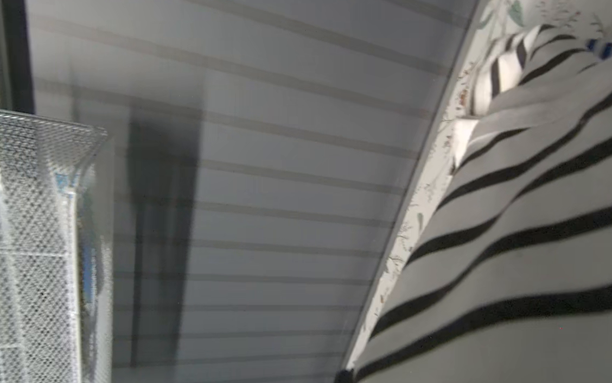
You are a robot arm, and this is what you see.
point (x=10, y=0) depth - 36 cm.
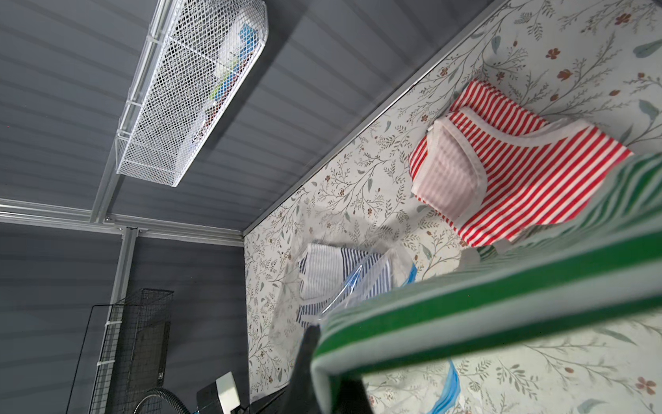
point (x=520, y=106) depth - 38 cm.
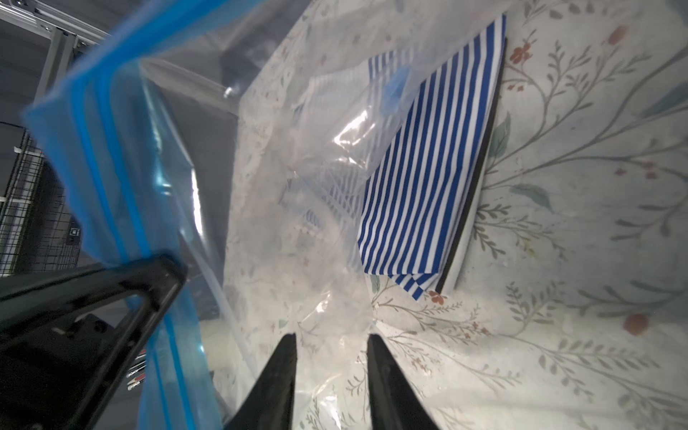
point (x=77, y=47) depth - 53 cm.
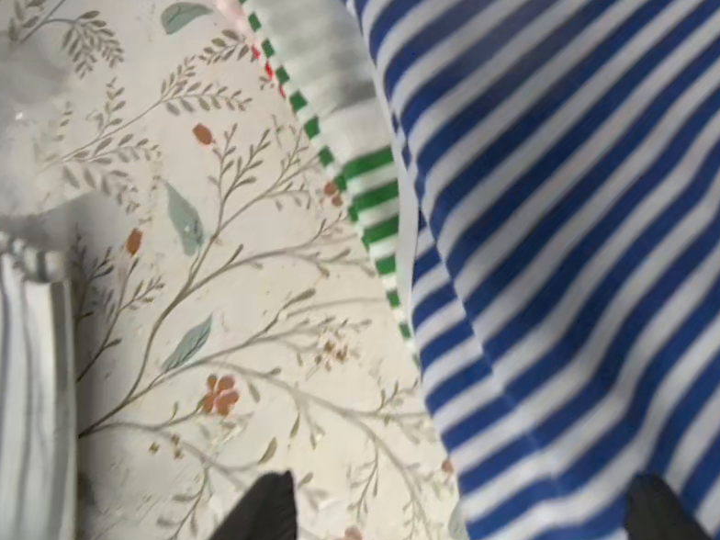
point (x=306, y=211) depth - 25 cm.
